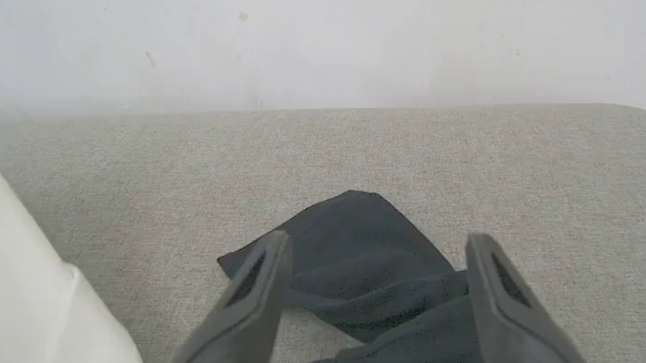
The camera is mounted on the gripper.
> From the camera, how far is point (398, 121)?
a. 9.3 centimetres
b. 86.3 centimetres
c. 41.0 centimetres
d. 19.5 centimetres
c
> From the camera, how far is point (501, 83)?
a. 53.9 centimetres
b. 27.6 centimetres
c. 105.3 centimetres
a
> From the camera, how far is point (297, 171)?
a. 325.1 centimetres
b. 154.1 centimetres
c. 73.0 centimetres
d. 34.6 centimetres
d
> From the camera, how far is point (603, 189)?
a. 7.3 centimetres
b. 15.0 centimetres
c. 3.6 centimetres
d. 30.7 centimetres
d
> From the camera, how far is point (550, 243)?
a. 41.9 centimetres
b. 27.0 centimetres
b
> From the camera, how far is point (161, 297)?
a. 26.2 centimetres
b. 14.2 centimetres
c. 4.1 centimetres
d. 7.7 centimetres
a
